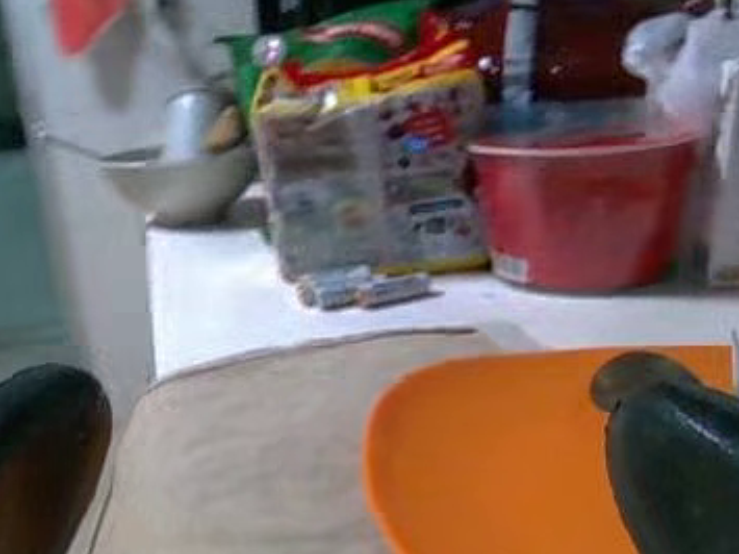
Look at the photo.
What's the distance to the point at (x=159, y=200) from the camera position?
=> The distance between the camera and the point at (x=159, y=200) comes out to 74.0 cm.
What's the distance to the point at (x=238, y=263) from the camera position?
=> The distance between the camera and the point at (x=238, y=263) comes out to 60.8 cm.
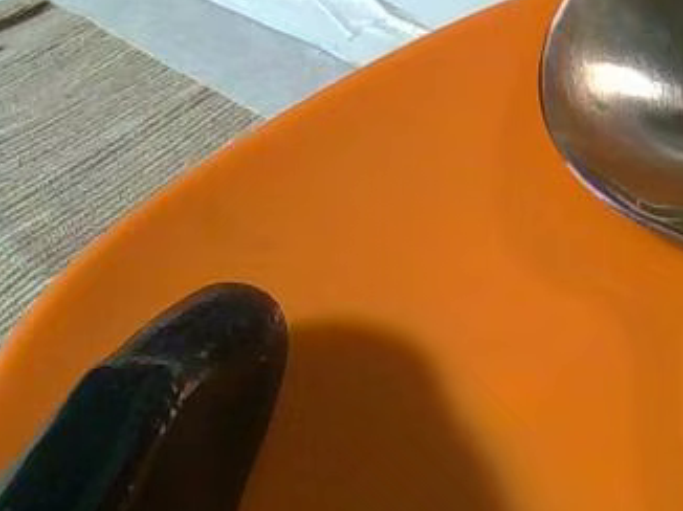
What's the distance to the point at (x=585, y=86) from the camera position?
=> The distance between the camera and the point at (x=585, y=86) comes out to 12.0 cm.
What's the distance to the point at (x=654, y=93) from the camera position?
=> The distance between the camera and the point at (x=654, y=93) comes out to 11.7 cm.
